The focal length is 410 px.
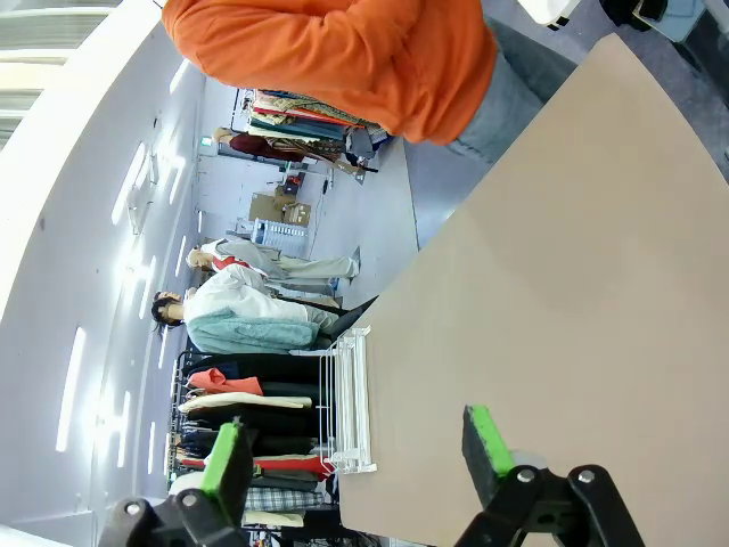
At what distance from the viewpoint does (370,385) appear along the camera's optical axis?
3.631ft

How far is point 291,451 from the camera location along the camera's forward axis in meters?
1.883

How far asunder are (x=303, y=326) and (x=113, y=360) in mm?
2686

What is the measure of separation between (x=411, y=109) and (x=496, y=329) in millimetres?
404

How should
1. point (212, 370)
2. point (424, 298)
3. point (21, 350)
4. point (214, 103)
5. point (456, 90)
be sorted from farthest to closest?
point (214, 103) → point (21, 350) → point (212, 370) → point (424, 298) → point (456, 90)

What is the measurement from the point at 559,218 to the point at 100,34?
151.60 inches

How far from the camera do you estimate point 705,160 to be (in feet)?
0.967

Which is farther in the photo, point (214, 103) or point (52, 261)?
point (214, 103)

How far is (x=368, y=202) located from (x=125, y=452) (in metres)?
3.735

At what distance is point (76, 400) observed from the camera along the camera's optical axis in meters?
2.920

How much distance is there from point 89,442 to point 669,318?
13.891ft

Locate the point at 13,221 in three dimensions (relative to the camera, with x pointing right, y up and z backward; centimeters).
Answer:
(-238.6, 40.6, -203.6)

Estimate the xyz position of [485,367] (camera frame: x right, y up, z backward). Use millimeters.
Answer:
(192, -137, -631)

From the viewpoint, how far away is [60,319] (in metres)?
2.725

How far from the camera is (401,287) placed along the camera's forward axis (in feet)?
3.302

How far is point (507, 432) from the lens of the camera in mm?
550

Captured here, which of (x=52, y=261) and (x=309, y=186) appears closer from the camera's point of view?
(x=52, y=261)

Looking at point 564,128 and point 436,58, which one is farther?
point 436,58

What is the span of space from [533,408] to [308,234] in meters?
4.987

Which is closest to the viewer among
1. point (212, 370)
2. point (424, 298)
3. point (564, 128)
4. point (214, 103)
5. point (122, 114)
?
point (564, 128)

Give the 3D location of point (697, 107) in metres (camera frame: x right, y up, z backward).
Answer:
(0.967, 0.506, -0.837)

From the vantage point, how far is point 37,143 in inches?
85.77

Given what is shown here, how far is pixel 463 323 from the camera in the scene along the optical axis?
0.718m
